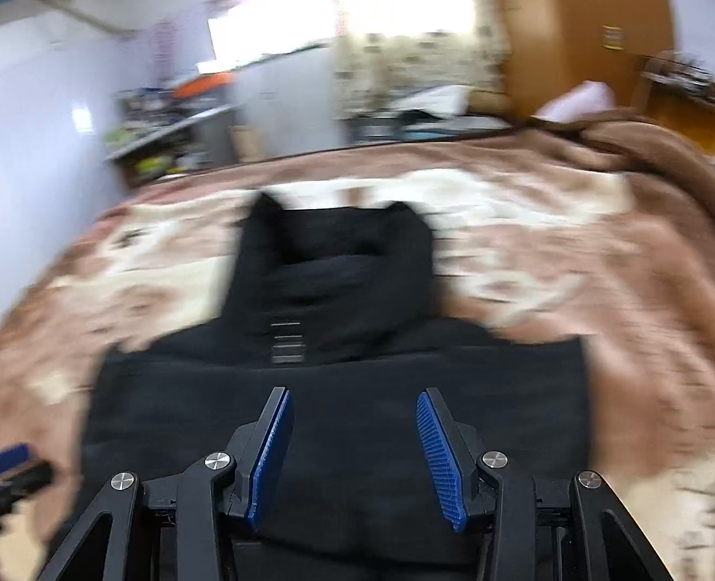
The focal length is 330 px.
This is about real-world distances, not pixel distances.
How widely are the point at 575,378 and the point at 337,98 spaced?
1.71m

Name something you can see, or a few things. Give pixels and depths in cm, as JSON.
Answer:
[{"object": "jacket", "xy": [345, 383], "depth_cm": 26.2}]

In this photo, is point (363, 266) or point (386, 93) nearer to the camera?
point (363, 266)

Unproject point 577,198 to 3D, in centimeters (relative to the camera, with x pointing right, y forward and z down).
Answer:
(44.0, 54.4, -19.4)

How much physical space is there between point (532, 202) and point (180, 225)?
2.647 feet

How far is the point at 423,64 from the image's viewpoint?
143.5 cm

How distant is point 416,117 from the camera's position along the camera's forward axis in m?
1.39

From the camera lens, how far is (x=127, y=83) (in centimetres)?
147.3

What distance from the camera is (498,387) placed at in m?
0.25

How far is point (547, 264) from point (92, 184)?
6.938 feet

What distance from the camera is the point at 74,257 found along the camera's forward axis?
678mm

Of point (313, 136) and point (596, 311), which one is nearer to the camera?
point (596, 311)

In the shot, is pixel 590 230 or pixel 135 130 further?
pixel 135 130

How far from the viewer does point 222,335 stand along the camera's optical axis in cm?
34.4

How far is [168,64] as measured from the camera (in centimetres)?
145.4

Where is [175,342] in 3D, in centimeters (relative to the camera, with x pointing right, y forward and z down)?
(-21.1, 34.1, 5.7)

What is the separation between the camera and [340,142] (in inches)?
68.66

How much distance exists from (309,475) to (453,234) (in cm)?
41.1
